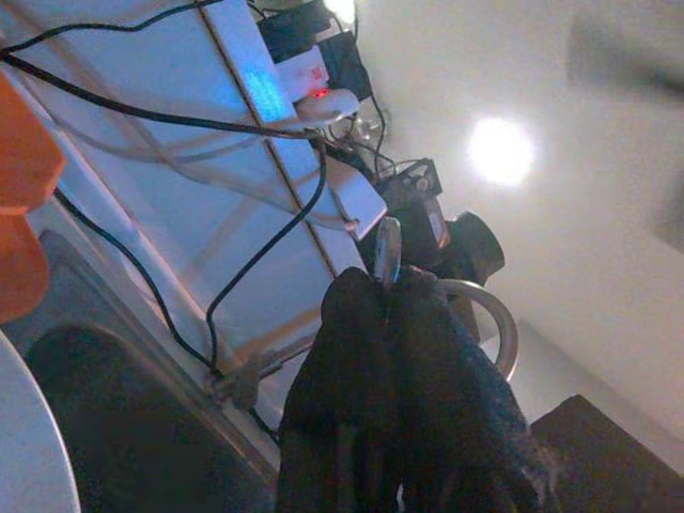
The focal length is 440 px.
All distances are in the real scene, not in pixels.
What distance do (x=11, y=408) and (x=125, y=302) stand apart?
27.9cm

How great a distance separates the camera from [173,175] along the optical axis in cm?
42.8

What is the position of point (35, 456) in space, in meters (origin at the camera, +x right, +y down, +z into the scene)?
(-0.101, 0.063, 0.139)

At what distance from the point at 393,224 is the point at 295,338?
49.4 cm

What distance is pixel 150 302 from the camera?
453 mm

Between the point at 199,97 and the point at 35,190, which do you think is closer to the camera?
the point at 35,190

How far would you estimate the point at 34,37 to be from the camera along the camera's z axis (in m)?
0.34

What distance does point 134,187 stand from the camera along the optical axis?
424 mm

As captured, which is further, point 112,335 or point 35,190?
point 112,335

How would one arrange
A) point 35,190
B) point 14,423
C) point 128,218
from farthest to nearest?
point 128,218
point 35,190
point 14,423

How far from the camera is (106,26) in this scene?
1.120ft

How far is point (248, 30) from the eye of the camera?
372mm

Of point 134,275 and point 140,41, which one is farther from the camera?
point 134,275

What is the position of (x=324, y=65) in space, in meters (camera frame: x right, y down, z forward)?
(-0.025, -0.202, 0.451)

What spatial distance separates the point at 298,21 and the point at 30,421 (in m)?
0.43

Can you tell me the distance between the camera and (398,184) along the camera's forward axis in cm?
68.0

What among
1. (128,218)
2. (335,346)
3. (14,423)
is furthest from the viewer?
(128,218)

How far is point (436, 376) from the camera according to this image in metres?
0.06

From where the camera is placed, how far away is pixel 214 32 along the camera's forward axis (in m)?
0.36

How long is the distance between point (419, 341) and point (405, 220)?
58.3cm

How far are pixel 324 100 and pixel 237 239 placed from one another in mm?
175

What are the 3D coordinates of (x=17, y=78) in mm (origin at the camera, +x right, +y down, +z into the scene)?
(-263, -145, 343)

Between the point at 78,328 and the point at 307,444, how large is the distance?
1.146 feet
